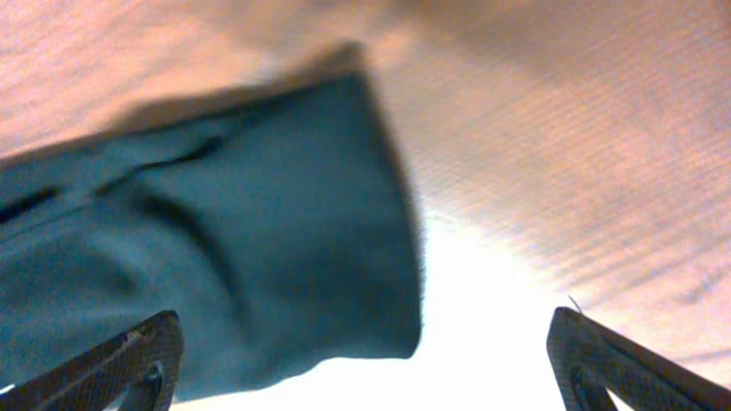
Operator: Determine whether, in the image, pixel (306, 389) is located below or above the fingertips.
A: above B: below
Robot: B
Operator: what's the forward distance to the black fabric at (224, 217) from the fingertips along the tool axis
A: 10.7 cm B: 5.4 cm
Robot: A
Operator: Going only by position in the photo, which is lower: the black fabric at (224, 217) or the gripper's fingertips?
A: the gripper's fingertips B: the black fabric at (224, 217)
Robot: A
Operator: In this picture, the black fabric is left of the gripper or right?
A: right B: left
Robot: B
